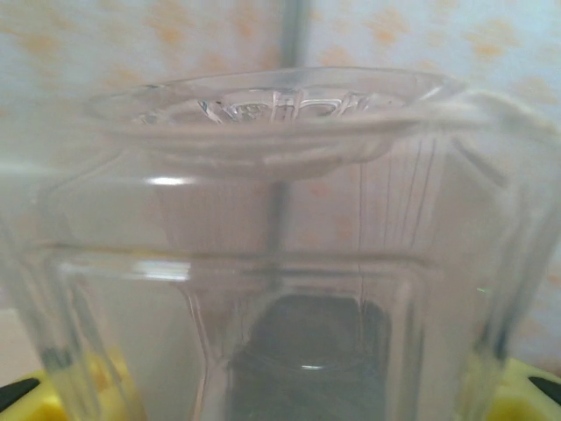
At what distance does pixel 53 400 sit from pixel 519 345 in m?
0.77

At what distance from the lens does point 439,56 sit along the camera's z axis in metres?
0.50

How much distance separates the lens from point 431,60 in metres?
0.50

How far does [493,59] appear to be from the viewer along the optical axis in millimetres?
467

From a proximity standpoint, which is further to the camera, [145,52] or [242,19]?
[242,19]

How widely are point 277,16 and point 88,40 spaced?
0.989ft

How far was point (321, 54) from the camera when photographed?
0.58 m

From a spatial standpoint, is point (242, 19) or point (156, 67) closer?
point (156, 67)

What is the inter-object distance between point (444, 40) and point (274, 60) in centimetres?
25.6

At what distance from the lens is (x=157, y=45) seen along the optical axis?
1.267 feet

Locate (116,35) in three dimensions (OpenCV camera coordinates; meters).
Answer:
(-0.165, -0.181, 0.352)

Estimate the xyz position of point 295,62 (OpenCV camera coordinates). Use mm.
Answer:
(34, -255, 589)

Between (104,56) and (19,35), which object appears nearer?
(19,35)

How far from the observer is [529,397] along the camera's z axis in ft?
0.18

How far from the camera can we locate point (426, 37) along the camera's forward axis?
49.5 centimetres

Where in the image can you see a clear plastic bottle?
(280, 220)

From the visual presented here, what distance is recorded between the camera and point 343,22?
541mm

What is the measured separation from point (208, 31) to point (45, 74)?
19.7 centimetres
